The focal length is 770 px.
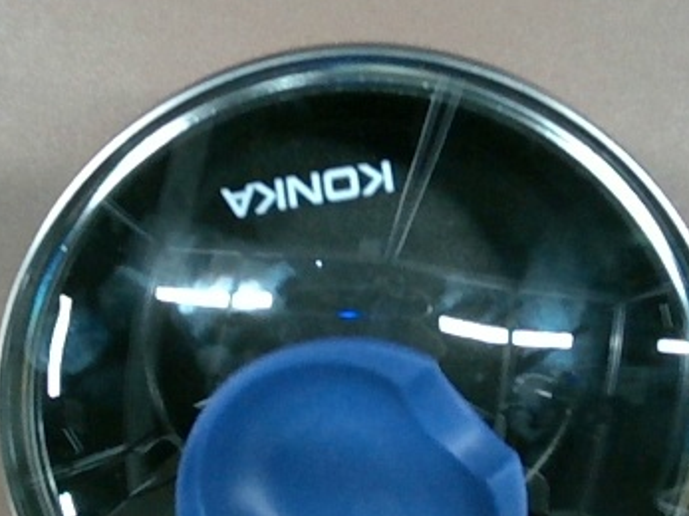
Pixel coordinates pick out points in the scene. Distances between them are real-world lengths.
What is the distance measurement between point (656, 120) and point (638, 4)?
3.6 centimetres

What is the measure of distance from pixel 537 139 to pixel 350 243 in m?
0.05

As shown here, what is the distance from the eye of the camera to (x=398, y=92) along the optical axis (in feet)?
0.57

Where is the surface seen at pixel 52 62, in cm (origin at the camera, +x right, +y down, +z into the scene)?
(-9.5, -6.3, 25.8)

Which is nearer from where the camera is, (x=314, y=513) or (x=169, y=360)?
(x=314, y=513)

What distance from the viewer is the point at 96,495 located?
0.19 metres

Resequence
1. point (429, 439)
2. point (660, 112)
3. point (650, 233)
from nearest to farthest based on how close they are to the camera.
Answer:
point (429, 439) < point (650, 233) < point (660, 112)

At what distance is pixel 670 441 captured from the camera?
0.586ft

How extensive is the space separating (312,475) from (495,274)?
2.95 inches

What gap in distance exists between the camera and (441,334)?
185 mm

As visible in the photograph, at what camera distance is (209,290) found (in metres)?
0.18

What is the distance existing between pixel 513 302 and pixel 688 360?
42 millimetres

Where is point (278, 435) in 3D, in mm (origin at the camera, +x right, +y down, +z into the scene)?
(-11, 31, 131)

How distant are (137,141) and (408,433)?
9.1 centimetres

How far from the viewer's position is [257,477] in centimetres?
13.1

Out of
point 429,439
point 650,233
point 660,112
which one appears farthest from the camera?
point 660,112

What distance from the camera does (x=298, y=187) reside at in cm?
17.8

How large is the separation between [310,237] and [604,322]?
0.235ft

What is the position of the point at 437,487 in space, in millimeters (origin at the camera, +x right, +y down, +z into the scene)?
(16, 39, 129)

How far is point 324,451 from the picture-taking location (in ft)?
0.43

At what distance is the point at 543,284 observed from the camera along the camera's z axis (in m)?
0.18

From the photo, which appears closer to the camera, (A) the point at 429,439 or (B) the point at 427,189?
(A) the point at 429,439

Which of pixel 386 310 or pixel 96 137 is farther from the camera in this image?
pixel 96 137
